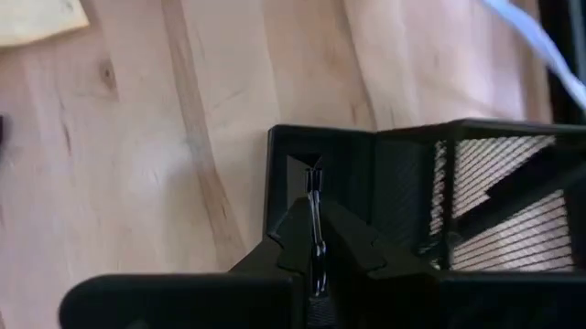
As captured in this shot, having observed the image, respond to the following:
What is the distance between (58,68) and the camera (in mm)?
161

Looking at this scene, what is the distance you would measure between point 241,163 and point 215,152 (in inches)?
0.64

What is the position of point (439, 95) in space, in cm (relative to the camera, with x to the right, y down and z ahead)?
(9.5, -4.3, 19.2)

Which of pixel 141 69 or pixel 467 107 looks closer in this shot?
pixel 141 69

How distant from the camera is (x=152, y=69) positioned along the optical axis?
16.8 cm

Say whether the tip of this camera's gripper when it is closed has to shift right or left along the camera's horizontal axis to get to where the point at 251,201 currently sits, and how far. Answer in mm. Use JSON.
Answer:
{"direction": "left", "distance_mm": 35}

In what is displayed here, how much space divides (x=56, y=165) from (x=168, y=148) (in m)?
0.061

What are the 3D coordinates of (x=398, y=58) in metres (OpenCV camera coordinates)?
(0.067, -0.066, 0.187)

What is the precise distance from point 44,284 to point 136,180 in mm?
77

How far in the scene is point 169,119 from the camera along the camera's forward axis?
0.559 ft

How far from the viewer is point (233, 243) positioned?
17.8cm

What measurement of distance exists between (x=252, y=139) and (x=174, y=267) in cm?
8.8

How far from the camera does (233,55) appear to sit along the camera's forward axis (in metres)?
0.174

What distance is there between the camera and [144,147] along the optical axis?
169mm

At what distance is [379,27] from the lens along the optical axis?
185 mm

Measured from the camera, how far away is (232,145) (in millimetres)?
176

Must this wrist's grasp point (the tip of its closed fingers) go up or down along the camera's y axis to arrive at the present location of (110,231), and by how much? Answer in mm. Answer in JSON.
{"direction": "down", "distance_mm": 21}

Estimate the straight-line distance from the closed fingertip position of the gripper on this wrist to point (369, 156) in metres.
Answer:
0.084

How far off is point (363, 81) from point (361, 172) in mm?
56

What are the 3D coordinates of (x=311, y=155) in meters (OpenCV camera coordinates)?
(0.012, -0.004, 0.177)

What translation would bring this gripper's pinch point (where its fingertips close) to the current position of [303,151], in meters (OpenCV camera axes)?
(-0.004, -0.025, 0.068)

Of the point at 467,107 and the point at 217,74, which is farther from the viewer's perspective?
the point at 467,107

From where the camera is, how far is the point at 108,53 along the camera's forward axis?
165 mm

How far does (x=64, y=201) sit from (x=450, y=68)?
24.6 centimetres
